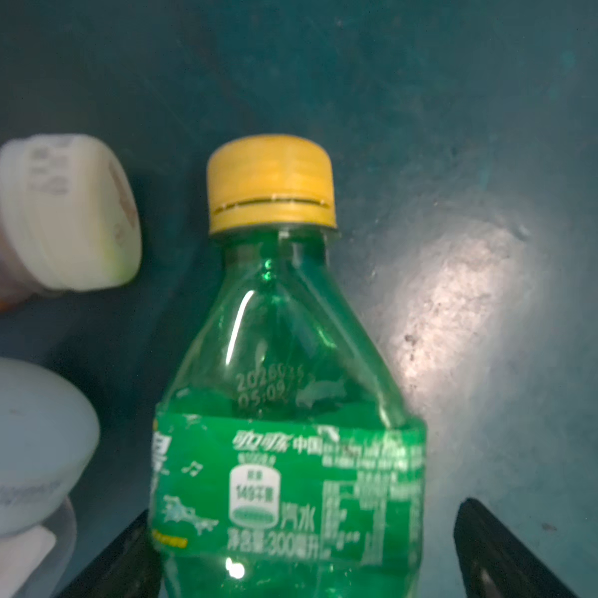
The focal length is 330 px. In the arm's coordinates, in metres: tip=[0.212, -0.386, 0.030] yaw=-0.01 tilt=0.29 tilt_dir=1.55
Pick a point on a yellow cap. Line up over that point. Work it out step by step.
Yellow cap: at (270, 181)
Where the gripper would land: (304, 459)
Gap right in the image ~ -0.008 m
Gap up in the image ~ 0.082 m
Image right, in the arm's axes = (cos(yaw), sin(yaw)) = (cos(-0.01), sin(-0.01)) = (1.000, -0.010)
Image up, in the arm's axes = (-sin(yaw), cos(yaw)) = (0.010, 1.000)
Move = gap right * image right + gap up * image up = -0.008 * (1.000, -0.010) + 0.082 * (0.010, 1.000) = (-0.007, 0.082) m
New position = tip + move = (0.212, -0.386) + (-0.007, 0.082) = (0.205, -0.304) m
Length of the move = sqrt((-0.007)**2 + 0.082**2) = 0.082 m
Lined up to begin with (within 0.02 m)? 0.082 >= 0.02, so no
